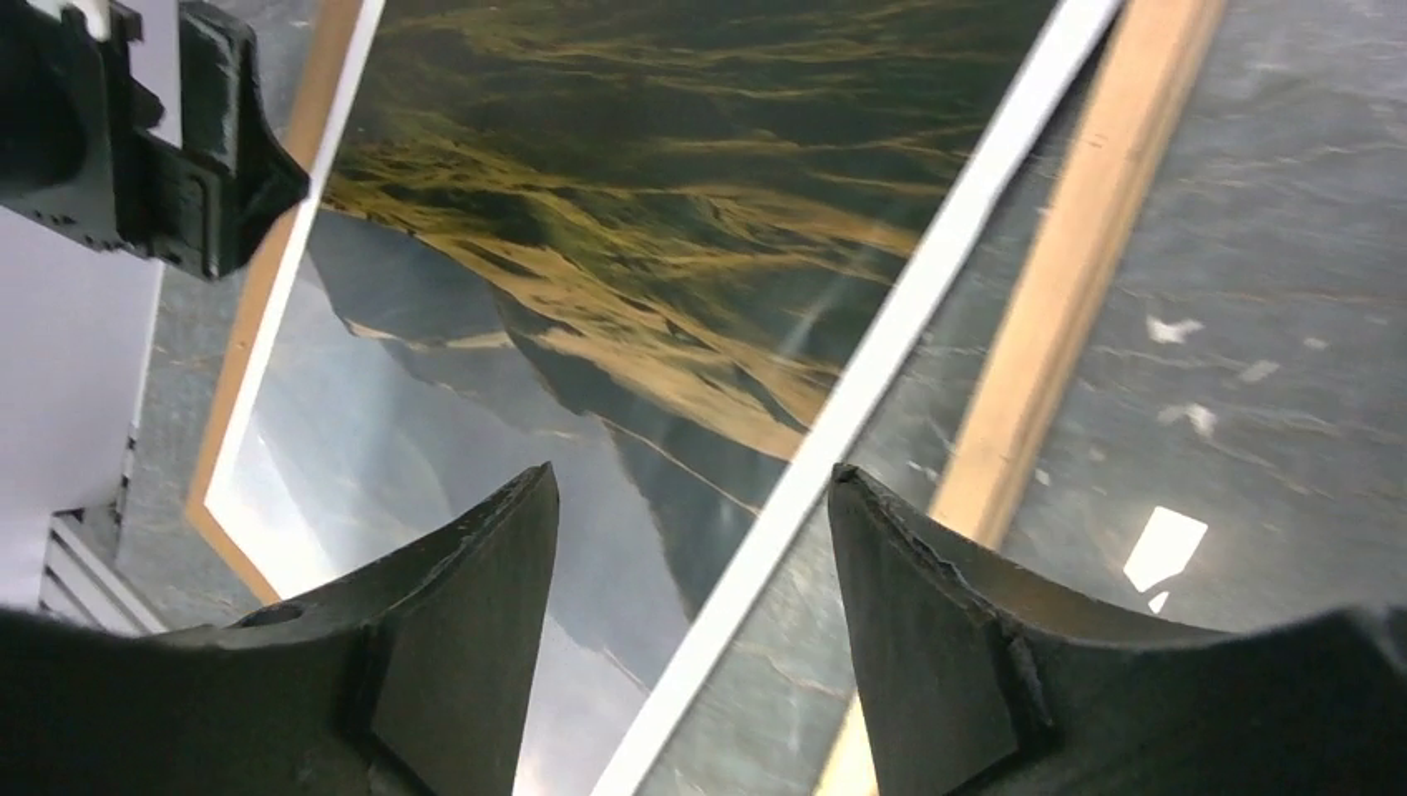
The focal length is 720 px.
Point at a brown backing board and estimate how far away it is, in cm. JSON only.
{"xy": [1057, 256], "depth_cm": 19.0}
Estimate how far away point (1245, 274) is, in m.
0.18
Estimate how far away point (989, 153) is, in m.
0.21
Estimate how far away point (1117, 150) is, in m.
0.18
